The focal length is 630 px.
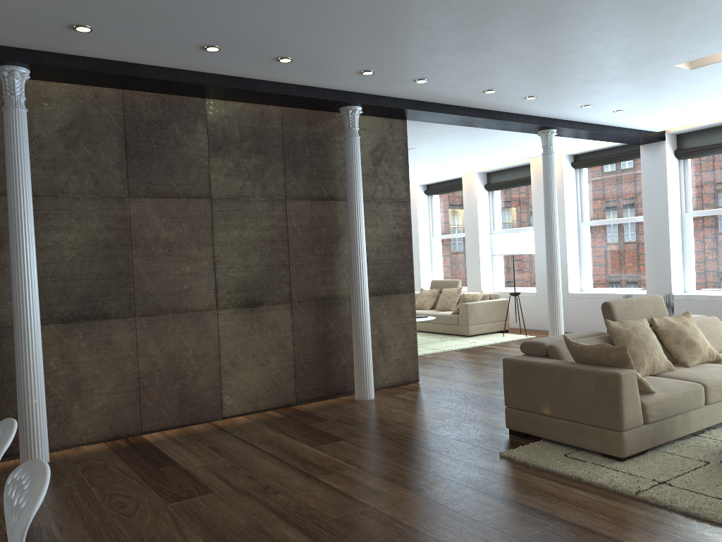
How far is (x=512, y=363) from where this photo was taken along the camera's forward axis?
4655 millimetres

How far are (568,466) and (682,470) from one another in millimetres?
653

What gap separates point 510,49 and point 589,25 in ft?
2.14

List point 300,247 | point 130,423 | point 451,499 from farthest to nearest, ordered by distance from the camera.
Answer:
point 300,247, point 130,423, point 451,499

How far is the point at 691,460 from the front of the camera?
155 inches

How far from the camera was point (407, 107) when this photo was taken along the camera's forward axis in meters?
6.36

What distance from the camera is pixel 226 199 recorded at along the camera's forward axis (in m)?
5.72

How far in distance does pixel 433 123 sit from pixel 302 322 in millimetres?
3085

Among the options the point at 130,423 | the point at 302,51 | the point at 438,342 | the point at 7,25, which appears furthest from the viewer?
the point at 438,342

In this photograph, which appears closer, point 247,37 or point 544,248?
point 247,37

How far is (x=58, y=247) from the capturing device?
16.2ft

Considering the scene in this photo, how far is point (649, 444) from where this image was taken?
4092 mm

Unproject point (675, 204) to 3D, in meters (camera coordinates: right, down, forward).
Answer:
(4.57, -0.97, 9.10)

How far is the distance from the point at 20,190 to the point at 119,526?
2.55 m

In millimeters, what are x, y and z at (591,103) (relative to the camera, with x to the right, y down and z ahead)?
(2556, -1860, 6943)

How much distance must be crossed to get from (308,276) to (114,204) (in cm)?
192

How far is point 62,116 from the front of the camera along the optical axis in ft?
16.3

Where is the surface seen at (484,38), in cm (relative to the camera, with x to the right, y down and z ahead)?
(93, -175, 470)

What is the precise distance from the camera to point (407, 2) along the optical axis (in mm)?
3975

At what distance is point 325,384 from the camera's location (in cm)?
627

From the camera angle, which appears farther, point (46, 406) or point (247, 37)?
point (46, 406)

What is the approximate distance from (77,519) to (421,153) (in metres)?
7.40

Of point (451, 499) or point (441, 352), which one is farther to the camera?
point (441, 352)
